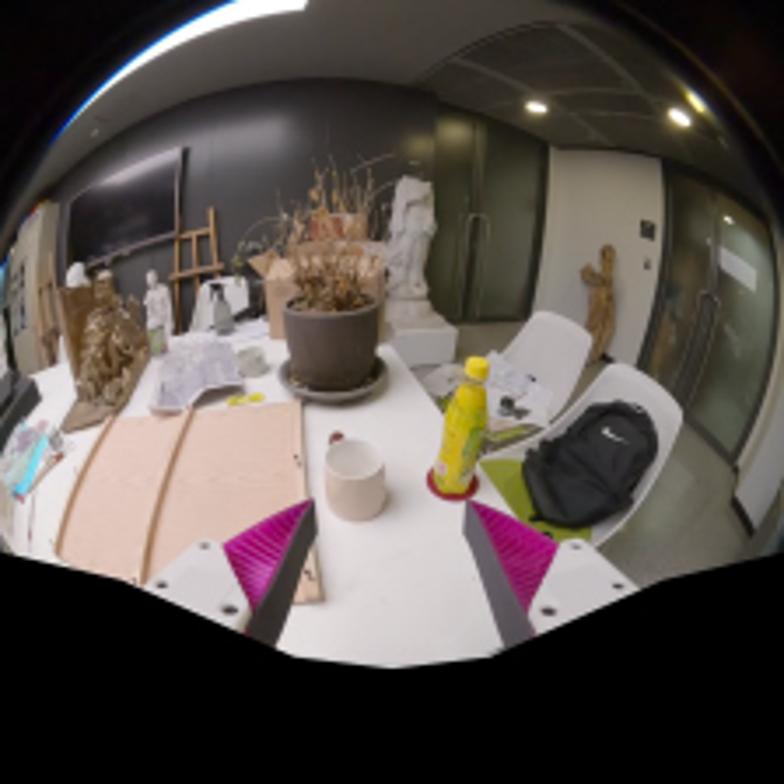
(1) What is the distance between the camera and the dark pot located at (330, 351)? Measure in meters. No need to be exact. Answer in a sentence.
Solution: Relative to the camera, the dark pot located at (330, 351) sits at a depth of 0.63 meters.
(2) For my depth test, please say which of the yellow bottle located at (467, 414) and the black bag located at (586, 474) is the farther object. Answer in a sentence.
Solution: Between the yellow bottle located at (467, 414) and the black bag located at (586, 474), the one lying at greater depth is the black bag.
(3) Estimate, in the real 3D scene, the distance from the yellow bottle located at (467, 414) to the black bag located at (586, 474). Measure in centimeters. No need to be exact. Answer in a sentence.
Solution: Between the yellow bottle located at (467, 414) and the black bag located at (586, 474), the distance is 61 centimeters.
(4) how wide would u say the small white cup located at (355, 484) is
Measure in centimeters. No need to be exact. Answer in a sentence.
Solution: The width of the small white cup located at (355, 484) is 8 centimeters.
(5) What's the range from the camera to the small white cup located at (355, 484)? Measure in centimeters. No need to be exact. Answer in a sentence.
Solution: The z-distance from the camera to the small white cup located at (355, 484) is 39 centimeters.
